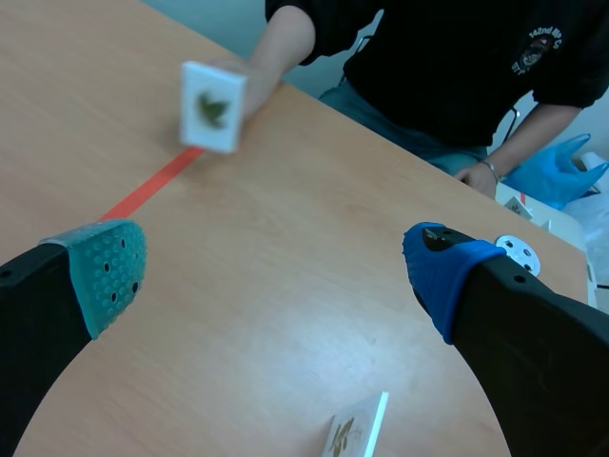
I'm curious how wide the white card @ (212,90) is. Report lengths in cm. Just the number.
6.7
Pick the farther one: the white card @ (212,90) or the white disc.
white disc
